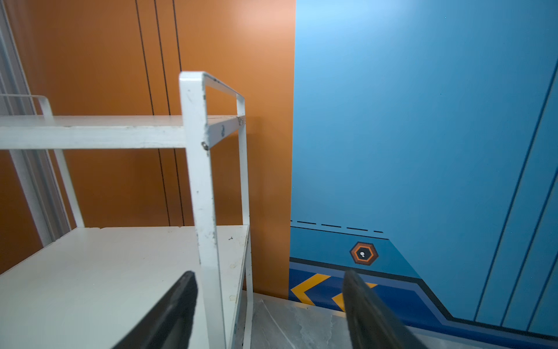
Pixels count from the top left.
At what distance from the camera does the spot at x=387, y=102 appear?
11.3in.

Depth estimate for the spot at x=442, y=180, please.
The spot at x=442, y=180 sits about 11.7in away.

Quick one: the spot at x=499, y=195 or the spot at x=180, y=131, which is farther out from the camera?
The farther one is the spot at x=499, y=195.

